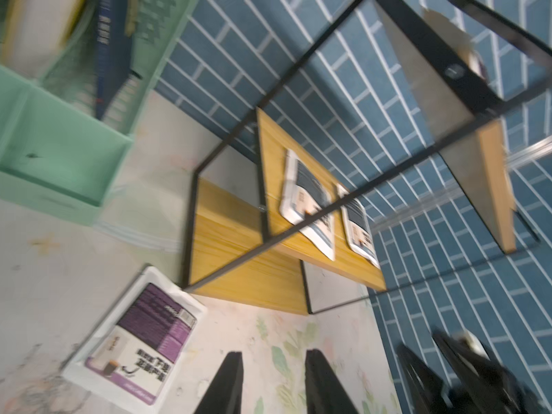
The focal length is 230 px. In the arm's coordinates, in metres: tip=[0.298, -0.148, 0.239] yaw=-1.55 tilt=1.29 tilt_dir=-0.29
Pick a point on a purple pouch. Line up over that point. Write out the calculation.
Purple pouch: at (143, 337)
Going straight down, the gripper lands at: (93, 393)
Gap right in the picture ≈ 0.027 m
Gap up in the picture ≈ 0.051 m
Picture right, in the arm's axes = (cos(yaw), sin(yaw)) = (cos(-1.55), sin(-1.55)) = (0.021, -1.000)
Picture up, in the arm's axes = (-sin(yaw), cos(yaw)) = (1.000, 0.021)
Move = gap right · picture right + gap up · picture up = 0.027 · (0.021, -1.000) + 0.051 · (1.000, 0.021) = (0.052, -0.026) m
New position = tip + move = (0.298, -0.148) + (0.052, -0.026) = (0.350, -0.174) m
Distance to move = √(0.052² + (-0.026)²) = 0.058 m
Lined up before the move (within 0.02 m)? 0.058 ≥ 0.02, so no
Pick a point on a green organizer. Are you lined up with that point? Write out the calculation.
Green organizer: at (39, 143)
Going straight down, the gripper lands at: (93, 393)
Gap right in the picture ≈ -0.144 m
Gap up in the picture ≈ 0.192 m
Picture right, in the arm's axes = (cos(yaw), sin(yaw)) = (cos(-1.55), sin(-1.55)) = (0.021, -1.000)
Picture up, in the arm's axes = (-sin(yaw), cos(yaw)) = (1.000, 0.021)
Move = gap right · picture right + gap up · picture up = -0.144 · (0.021, -1.000) + 0.192 · (1.000, 0.021) = (0.189, 0.148) m
New position = tip + move = (0.298, -0.148) + (0.189, 0.148) = (0.487, 0.000) m
Distance to move = √(0.189² + 0.148²) = 0.240 m
Lined up (within 0.02 m)? 0.240 ≥ 0.02, so no
